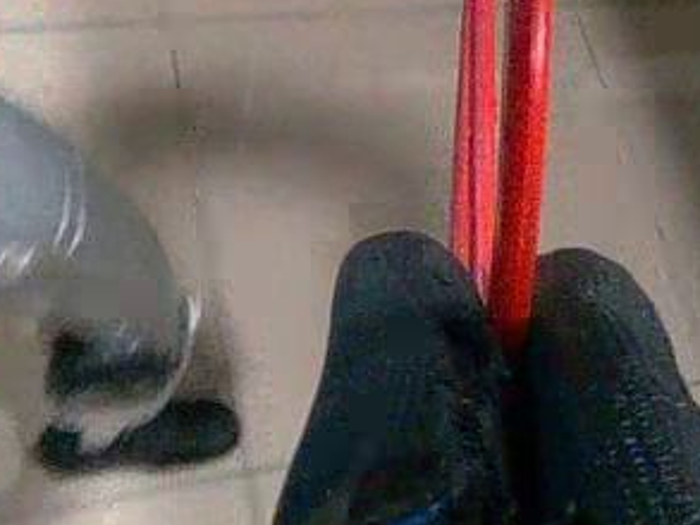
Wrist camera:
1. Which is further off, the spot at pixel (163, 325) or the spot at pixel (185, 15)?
The spot at pixel (185, 15).
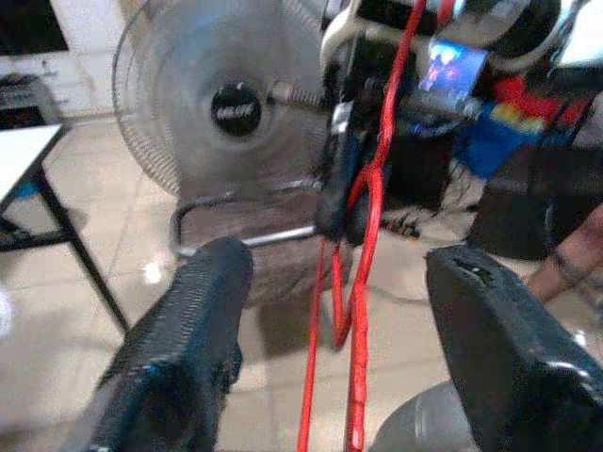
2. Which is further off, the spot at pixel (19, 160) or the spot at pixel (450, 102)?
The spot at pixel (19, 160).
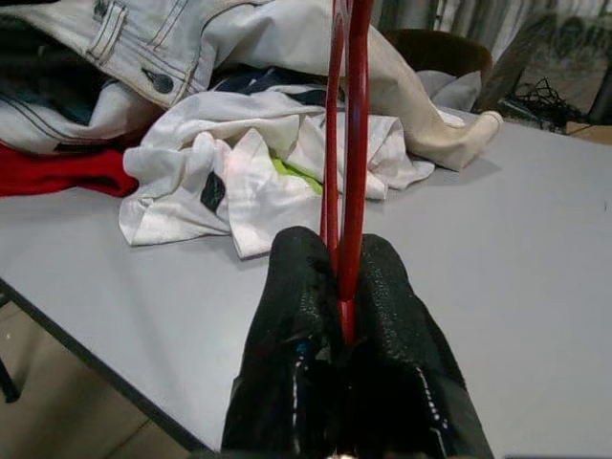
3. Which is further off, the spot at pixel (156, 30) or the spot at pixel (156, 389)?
The spot at pixel (156, 30).
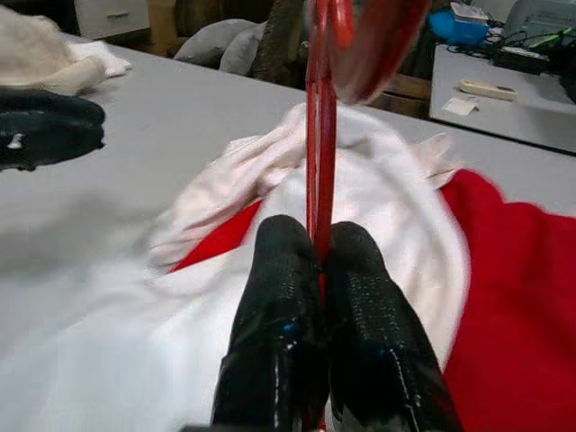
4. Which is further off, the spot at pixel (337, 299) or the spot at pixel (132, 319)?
The spot at pixel (132, 319).
